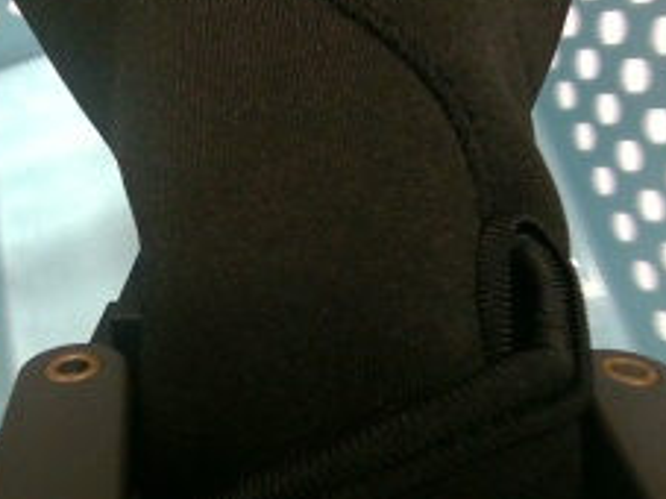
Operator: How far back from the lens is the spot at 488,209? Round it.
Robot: Close to 3 in.
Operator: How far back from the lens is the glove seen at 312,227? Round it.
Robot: Close to 3 in.
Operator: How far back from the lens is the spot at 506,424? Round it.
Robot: Close to 3 in.
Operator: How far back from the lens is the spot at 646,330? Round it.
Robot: Close to 8 in.
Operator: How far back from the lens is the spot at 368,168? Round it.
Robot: Close to 3 in.
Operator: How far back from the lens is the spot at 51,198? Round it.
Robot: Close to 9 in.
